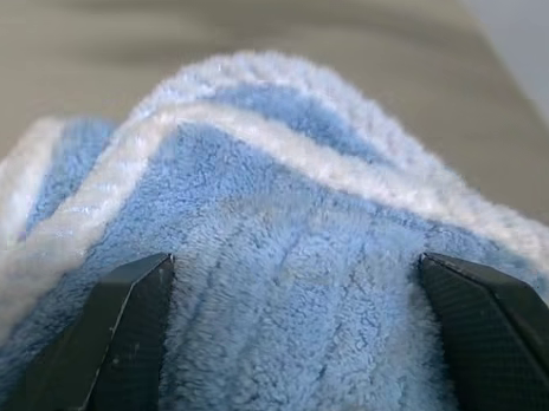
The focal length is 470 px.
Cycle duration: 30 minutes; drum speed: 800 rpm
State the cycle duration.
30 minutes
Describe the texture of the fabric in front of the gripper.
The fabric has a soft, fuzzy, plush texture.
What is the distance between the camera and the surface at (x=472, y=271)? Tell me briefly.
The surface at (x=472, y=271) is at a depth of 3.4 inches.
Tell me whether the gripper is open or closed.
It's open.
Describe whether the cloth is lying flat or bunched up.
The cloth is bunched up, with its edges folded over.
